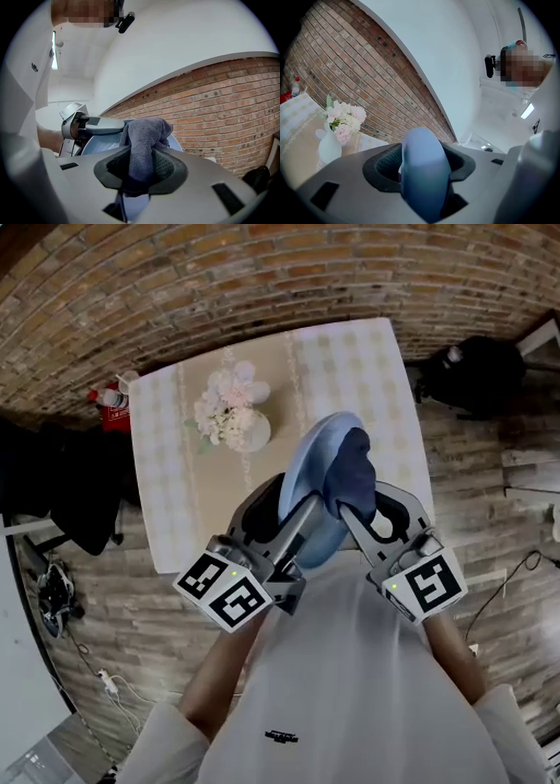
What's the distance to the dark blue-grey terry cloth seen at (145, 138) from the camera position?
8.9cm or so.
Can you estimate how far the point at (141, 122) is from the dark blue-grey terry cloth seen at (145, 138)?
My estimate is 2.3cm.
What's the 3D distance the point at (163, 54) to the point at (158, 90)?
Around 37.2cm, point to point.
Verify: the point at (158, 90) has smaller depth from the camera than the point at (152, 146). Reply YES or NO.
NO
How far off is the point at (163, 54) from whoever took this picture?
It's 46.4cm away.
What is the direct line distance between the point at (147, 124) and the point at (155, 128)?
The distance is about 1.3cm.
What's the range from the camera to the point at (141, 122)?
9.7cm.
Estimate the distance between the camera and the point at (130, 131).
Estimated at 9.6cm.
